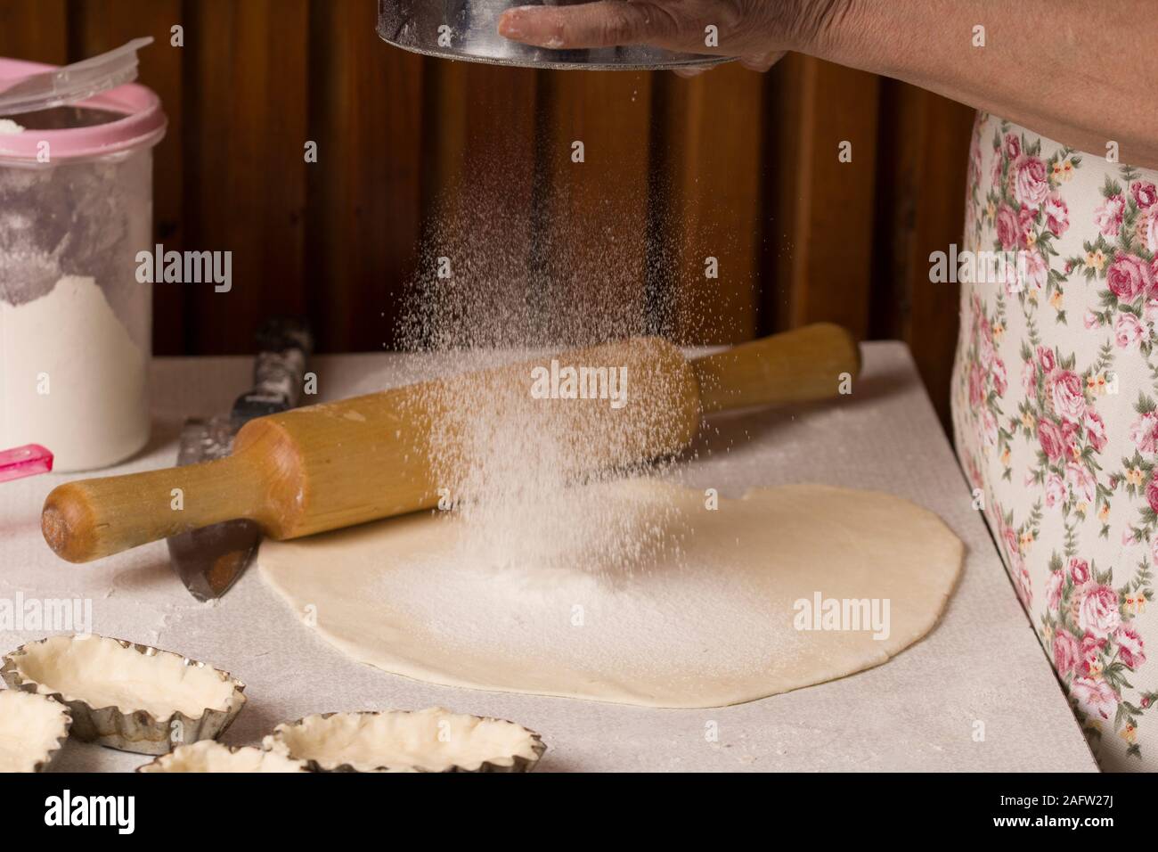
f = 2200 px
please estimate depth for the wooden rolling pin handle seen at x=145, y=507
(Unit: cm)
102.0cm
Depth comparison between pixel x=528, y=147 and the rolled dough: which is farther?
pixel x=528, y=147
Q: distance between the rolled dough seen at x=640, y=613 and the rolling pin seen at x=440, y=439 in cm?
14.7cm
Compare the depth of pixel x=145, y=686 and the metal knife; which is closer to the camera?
pixel x=145, y=686
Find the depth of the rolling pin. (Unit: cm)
109.1cm
